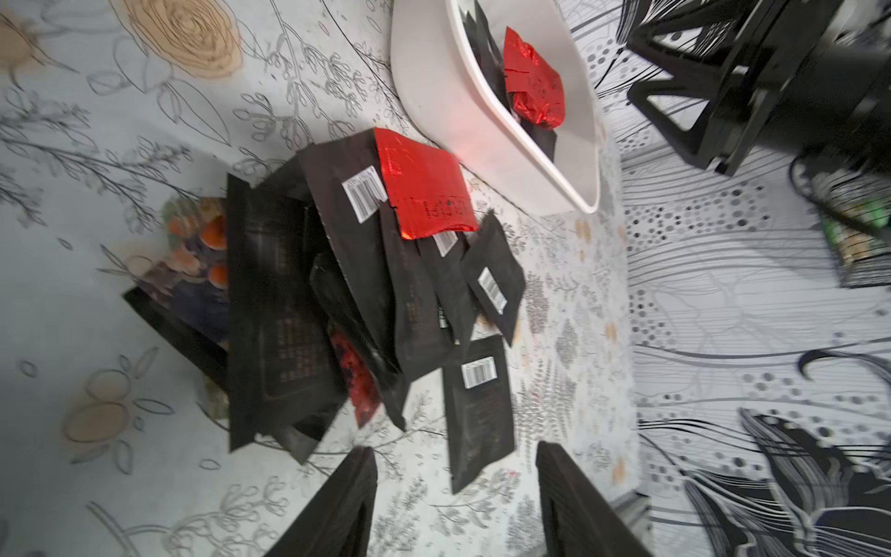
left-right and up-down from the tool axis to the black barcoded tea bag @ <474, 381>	right 1.9 cm, down 8.1 cm
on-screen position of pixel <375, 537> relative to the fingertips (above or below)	below
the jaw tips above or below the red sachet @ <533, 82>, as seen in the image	below
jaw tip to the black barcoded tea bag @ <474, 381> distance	14.1 cm
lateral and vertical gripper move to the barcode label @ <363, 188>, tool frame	left 3.8 cm, up 6.0 cm
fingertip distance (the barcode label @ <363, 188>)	10.4 cm
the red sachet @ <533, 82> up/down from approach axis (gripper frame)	up 11.0 cm
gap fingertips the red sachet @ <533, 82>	29.0 cm
